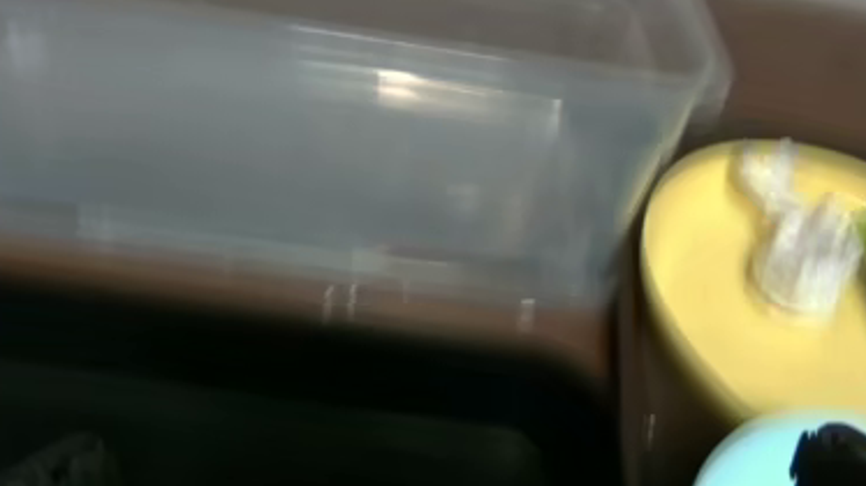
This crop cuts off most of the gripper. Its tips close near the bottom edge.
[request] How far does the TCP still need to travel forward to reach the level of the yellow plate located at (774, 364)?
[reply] 17 cm
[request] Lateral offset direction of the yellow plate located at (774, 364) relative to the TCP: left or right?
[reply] Right
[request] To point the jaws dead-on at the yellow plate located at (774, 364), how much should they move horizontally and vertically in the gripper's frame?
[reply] Right 13 cm, then down 11 cm
